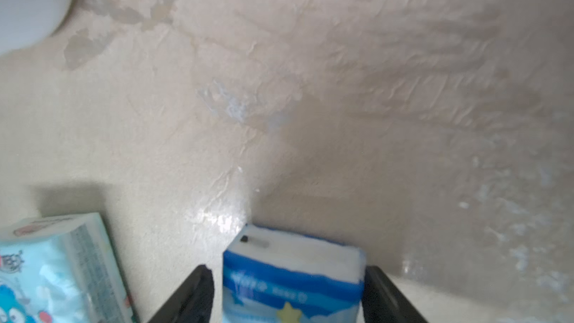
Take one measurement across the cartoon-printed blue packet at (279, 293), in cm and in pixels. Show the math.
True size ≈ 5.1 cm
Edges: (223, 292), (361, 295)
Apparent size = √((361 − 223)² + (295 − 292)²) = 138 px
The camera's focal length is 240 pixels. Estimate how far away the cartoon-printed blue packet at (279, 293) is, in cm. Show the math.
Distance = focal length × true size ÷ apparent size = 240 × 5.1 ÷ 138 = 8.9 cm
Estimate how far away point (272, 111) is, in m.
0.103
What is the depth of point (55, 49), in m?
0.121
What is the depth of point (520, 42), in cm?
8.0
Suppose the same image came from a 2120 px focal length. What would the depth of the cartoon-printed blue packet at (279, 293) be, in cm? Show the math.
Distance = focal length × true size ÷ apparent size = 2120 × 5.1 ÷ 138 = 78.3 cm
